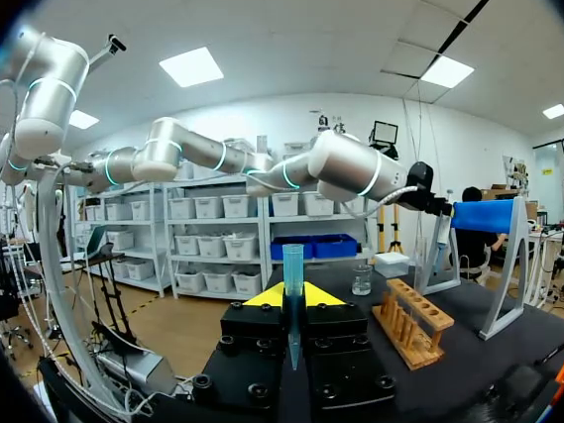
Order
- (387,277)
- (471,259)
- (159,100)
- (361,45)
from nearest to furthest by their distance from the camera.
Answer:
1. (387,277)
2. (471,259)
3. (361,45)
4. (159,100)

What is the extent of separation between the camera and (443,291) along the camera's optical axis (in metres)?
0.45

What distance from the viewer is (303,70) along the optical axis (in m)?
2.03

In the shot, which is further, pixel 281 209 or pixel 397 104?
pixel 397 104

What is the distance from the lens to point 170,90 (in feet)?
7.09

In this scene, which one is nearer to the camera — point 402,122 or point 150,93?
point 150,93

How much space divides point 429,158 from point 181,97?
3.65 metres

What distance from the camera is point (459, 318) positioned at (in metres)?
0.30

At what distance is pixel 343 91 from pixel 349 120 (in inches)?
17.67

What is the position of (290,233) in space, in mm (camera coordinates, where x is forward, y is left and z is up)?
(2593, -110, -270)

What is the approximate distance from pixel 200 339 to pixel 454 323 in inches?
68.46

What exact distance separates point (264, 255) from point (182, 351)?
4.019 ft

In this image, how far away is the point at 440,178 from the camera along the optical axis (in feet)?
7.80

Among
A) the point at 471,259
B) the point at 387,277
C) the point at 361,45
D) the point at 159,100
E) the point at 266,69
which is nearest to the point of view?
the point at 387,277

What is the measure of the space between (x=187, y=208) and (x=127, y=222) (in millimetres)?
1028

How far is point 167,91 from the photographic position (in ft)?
7.09

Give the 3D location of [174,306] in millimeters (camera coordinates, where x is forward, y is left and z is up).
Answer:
(1965, 1223, -1068)

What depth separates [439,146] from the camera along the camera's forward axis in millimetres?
2379

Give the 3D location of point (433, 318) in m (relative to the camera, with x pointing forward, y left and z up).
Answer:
(0.234, -0.237, -0.173)

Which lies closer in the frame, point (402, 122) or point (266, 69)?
point (266, 69)

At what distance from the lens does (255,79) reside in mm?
2200

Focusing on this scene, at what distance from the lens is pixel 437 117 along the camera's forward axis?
237.6 cm

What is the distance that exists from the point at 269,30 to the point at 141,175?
177.4 centimetres
